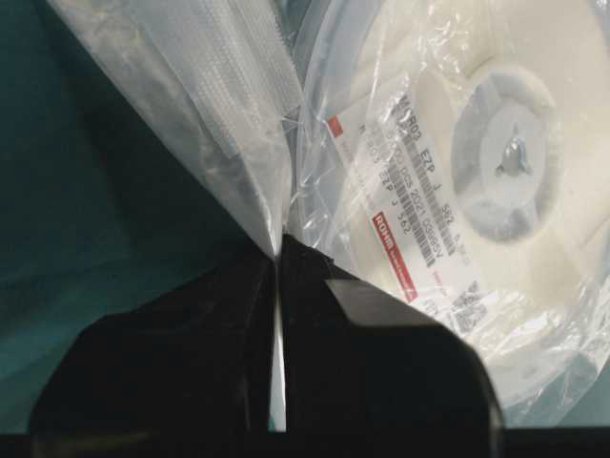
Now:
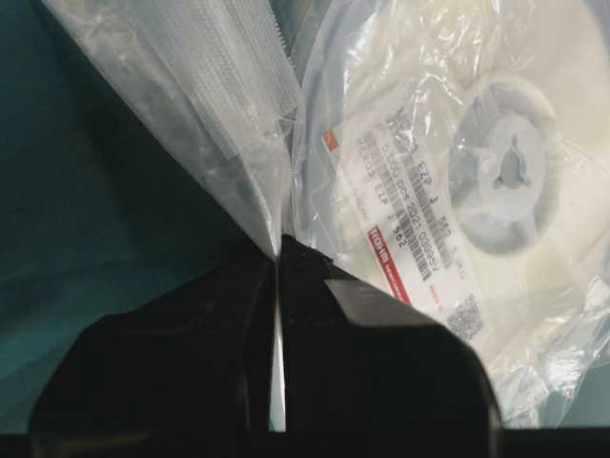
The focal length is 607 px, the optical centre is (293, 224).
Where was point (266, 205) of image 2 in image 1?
[266, 205]
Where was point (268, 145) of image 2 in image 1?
[269, 145]
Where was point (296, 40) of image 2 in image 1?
[298, 38]
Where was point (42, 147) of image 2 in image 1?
[43, 145]
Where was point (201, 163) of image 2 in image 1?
[201, 162]
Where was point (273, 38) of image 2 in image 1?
[274, 38]
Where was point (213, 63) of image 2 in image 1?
[215, 62]
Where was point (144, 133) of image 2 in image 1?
[145, 131]
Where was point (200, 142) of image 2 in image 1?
[201, 141]
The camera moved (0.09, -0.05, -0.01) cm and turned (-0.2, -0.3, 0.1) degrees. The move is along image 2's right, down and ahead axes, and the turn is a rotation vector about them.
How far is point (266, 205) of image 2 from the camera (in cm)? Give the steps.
Match in image 1: (266, 205)
Lens distortion: small
With the camera's turn undone = (266, 205) rotated by (0.2, 0.3, -0.1) degrees = (269, 203)
Disparity in x = 269 − 266 = 3 px, too small to triangulate
Depth ≈ 14.7 cm
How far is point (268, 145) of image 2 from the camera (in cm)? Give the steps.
Match in image 1: (269, 145)
Lens distortion: small
With the camera's turn undone = (269, 145) rotated by (0.2, 0.3, -0.1) degrees = (272, 143)
Disparity in x = 272 − 268 = 4 px, too small to triangulate
Depth ≈ 15.1 cm
